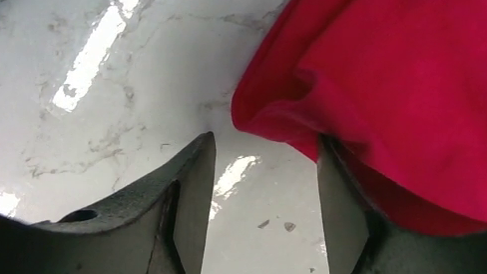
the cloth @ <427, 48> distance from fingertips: 7.2 centimeters
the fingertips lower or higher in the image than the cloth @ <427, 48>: lower
